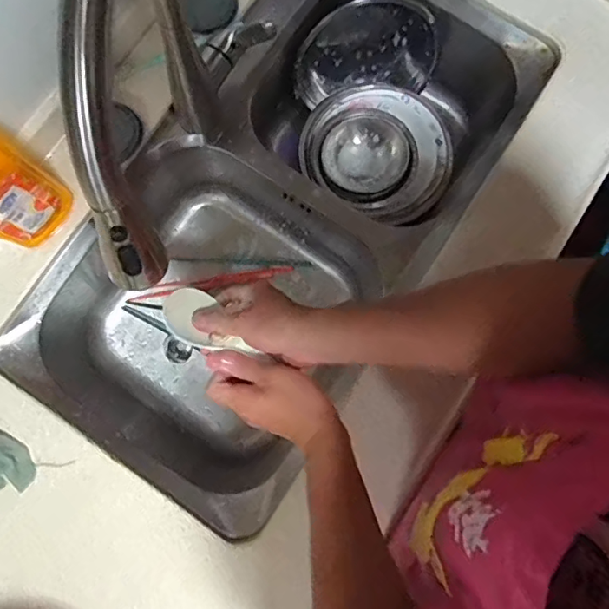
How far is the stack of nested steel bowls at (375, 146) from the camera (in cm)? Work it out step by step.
Opposite edges: (298, 154), (453, 154)
Real size ≈ 24.3 cm
Apparent size = 453 - 298 = 155 px
Focal length ≈ 510 px
Depth = focal length · real size / apparent size = 510 · 24.3 / 155 = 80.0 cm
